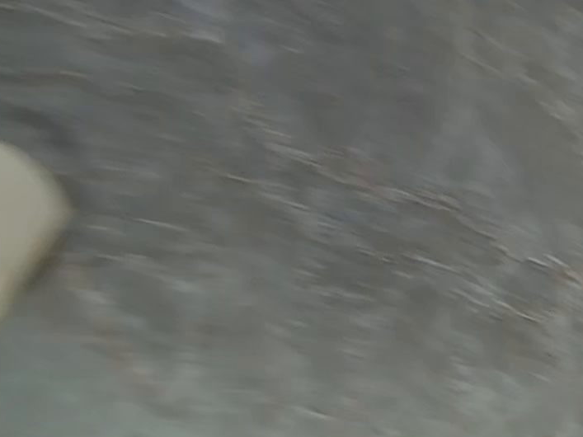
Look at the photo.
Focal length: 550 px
Measured from the camera, the spot at <390, 96> is 18.4 cm away.
The distance between the lens and the spot at <74, 30> is 18.2 cm.
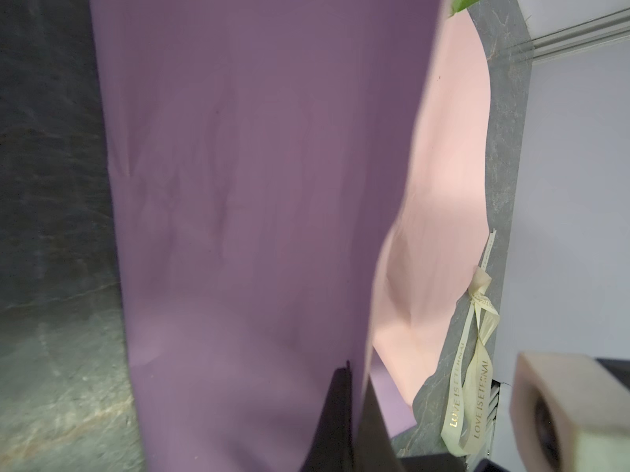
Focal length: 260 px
Measured from the camera, the spot at <499, 282> is 50.2 cm away.
The distance between the lens and the spot at <106, 202> is 11.9 cm.
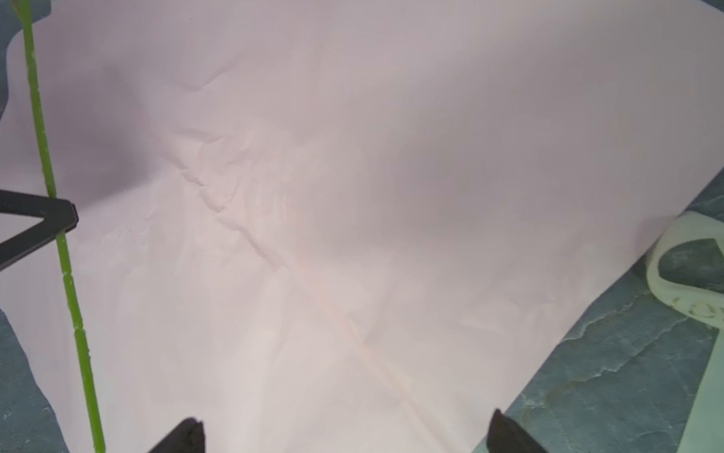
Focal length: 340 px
Measured from the camera, the spot at <90, 450> is 28.4 cm away.
The distance between the lens and the spot at <654, 437> is 17.2 cm.
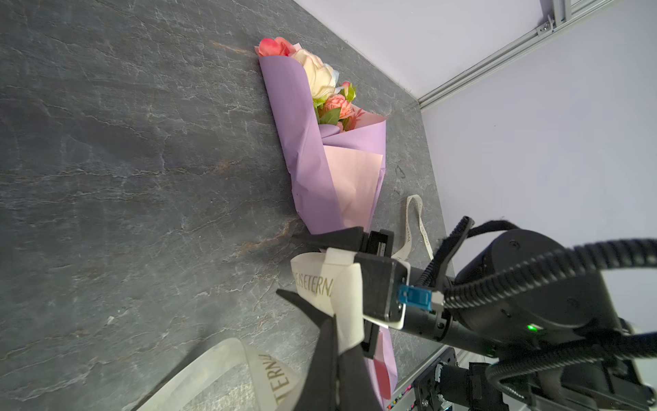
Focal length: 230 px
Measured from the camera, the spot at <69, 253> is 18.8 cm away.
The distance between the lens and the spot at <428, 379> is 47.9 cm.
